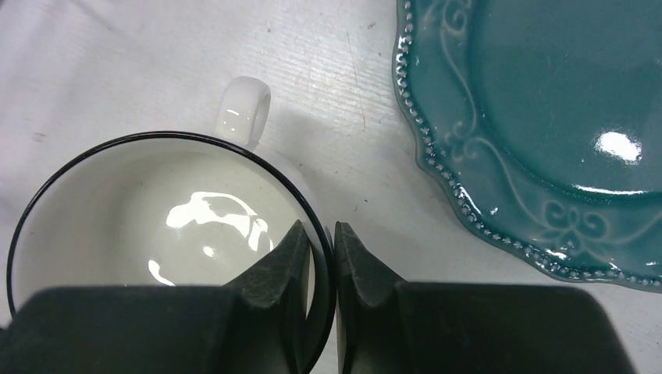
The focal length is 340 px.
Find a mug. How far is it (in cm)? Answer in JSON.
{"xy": [164, 210], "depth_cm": 15.0}
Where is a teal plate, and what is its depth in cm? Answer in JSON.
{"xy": [527, 75], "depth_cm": 15.0}
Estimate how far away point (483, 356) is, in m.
0.029
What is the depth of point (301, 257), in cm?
10.1
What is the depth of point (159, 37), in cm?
18.4
